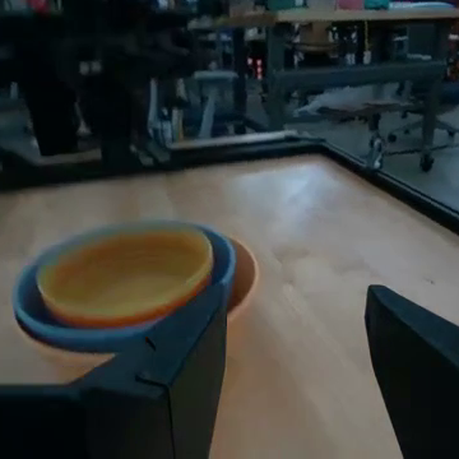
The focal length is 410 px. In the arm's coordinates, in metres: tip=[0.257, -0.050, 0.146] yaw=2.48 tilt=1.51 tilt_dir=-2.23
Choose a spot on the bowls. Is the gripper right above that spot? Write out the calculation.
Bowls: pixel (123, 277)
Going straight down, the gripper lands: below the image
Offset right in the image ~ -0.118 m
Offset up in the image ~ 0.194 m
Image right, in the arm's axes = (cos(yaw), sin(yaw)) = (cos(2.48), sin(2.48)) = (-0.789, 0.614)
Image up, in the arm's axes = (-sin(yaw), cos(yaw)) = (-0.614, -0.789)
Move = offset right * image right + offset up * image up = -0.118 * (-0.789, 0.614) + 0.194 * (-0.614, -0.789) = (-0.026, -0.226) m
Goal = tip + move = (0.257, -0.050) + (-0.026, -0.226) = (0.231, -0.276) m
Distance to move = sqrt((-0.026)**2 + (-0.226)**2) = 0.227 m
Lined up (within 0.02 m)? 0.227 >= 0.02, so no
